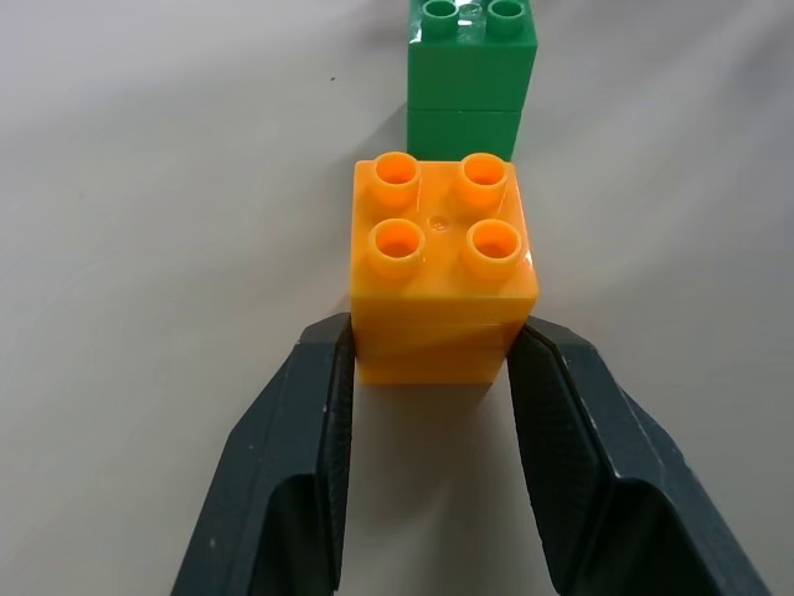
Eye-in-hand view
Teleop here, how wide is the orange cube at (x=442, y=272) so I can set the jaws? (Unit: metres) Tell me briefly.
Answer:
About 0.032m, judging by the image.
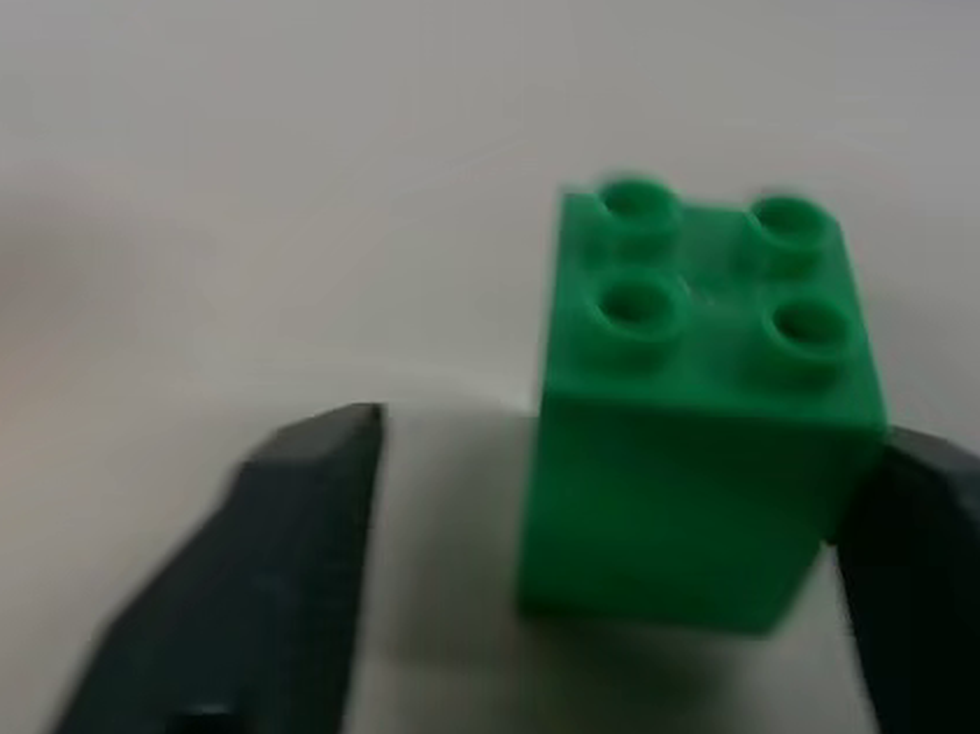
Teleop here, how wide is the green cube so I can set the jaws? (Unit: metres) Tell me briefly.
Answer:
About 0.031m, judging by the image.
